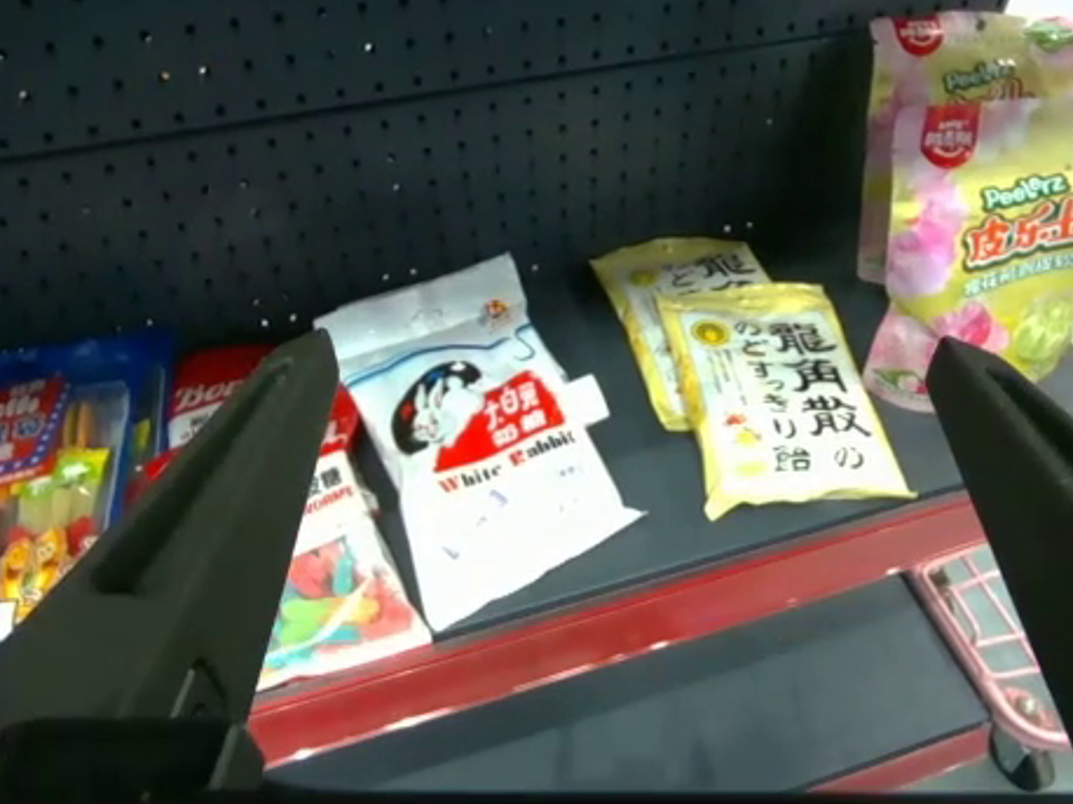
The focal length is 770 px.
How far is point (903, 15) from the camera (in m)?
0.558
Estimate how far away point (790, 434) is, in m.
0.485
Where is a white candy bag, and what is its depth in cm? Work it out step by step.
Location: (453, 378)
Edge pixels: (387, 470), (565, 381)
Size in pixels = sqrt((565 - 387)**2 + (470 - 381)**2) = 199 px
Real size ~ 12.3 cm
Depth = focal length * real size / size in pixels = 770 * 12.3 / 199 = 47.6 cm
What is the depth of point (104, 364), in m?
0.515
